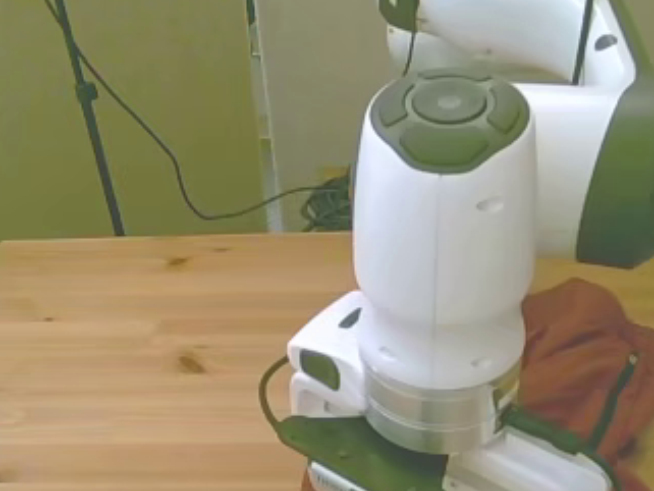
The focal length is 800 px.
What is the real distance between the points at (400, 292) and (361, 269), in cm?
2.8
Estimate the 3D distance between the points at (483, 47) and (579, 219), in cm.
22.5
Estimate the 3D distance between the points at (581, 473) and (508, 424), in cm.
4.4
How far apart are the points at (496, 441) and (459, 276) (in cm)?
11.6
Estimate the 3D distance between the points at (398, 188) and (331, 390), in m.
0.17
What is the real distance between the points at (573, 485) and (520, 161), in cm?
17.1
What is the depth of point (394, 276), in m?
0.36
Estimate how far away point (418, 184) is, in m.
0.34
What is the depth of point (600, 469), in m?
0.40
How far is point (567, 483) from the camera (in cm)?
40.4
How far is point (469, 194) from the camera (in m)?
0.33
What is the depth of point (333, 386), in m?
0.45
